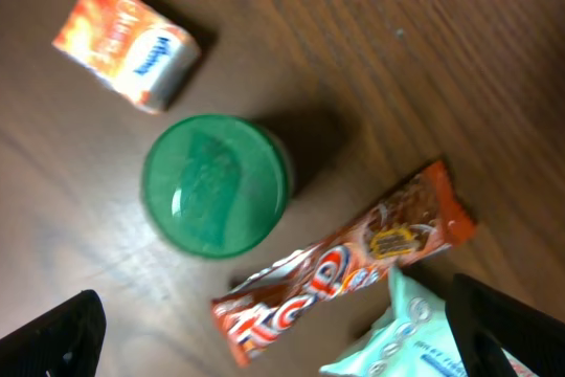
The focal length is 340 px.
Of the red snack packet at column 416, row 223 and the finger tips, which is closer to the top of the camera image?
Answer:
The red snack packet at column 416, row 223
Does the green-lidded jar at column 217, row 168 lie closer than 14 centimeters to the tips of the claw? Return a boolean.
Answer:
True
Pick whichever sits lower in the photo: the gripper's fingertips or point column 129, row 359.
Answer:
Point column 129, row 359
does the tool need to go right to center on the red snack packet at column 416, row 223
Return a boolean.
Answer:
True
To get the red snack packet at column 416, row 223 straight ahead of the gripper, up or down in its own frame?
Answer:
Down
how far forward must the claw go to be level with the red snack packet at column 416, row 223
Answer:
10.5 centimeters
